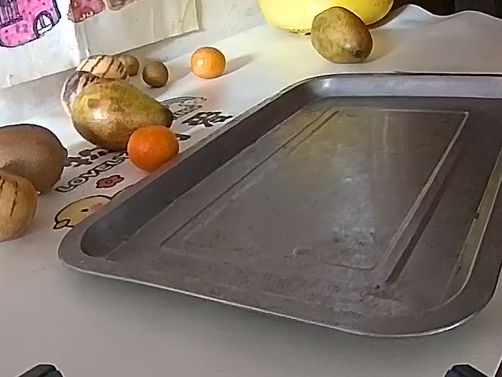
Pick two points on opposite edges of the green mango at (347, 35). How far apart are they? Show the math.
Actual size ≈ 5.8 cm
Edge pixels: (310, 35), (371, 35)
Size in pixels = 371 − 310 = 61 px
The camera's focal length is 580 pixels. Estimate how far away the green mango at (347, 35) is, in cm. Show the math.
Distance from the camera = focal length × actual size / size in pixels = 580 × 5.8 / 61 = 55.1 cm
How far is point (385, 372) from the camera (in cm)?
18.8
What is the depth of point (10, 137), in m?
0.340
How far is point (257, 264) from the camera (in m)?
0.256
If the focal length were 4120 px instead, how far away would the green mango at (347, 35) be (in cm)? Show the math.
Distance from the camera = focal length × actual size / size in pixels = 4120 × 5.8 / 61 = 391.7 cm
